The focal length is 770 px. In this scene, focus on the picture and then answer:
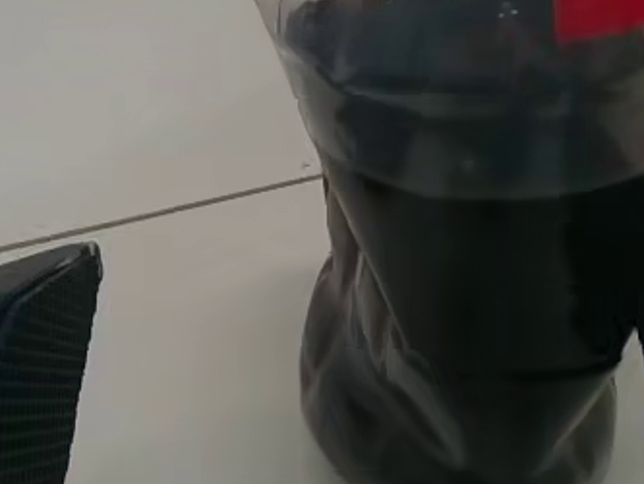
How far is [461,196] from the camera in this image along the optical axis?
8.2 centimetres

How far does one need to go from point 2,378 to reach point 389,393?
6.0 centimetres

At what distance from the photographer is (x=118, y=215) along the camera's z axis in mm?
214

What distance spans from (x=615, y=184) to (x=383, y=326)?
3.6 cm

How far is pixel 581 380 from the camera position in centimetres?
9.9

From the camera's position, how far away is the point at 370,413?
0.395 ft

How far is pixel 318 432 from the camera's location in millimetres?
137

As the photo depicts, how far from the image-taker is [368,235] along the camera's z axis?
93 mm

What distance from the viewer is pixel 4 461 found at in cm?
7.0

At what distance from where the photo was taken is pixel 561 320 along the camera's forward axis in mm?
92

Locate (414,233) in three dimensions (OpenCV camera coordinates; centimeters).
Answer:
(1.0, -0.1, 8.7)

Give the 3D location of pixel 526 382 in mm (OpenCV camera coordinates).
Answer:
(26, 18, 97)

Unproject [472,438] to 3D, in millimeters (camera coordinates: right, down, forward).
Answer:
(21, 27, 107)

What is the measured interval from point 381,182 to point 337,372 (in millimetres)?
49

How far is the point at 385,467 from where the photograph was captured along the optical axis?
121mm
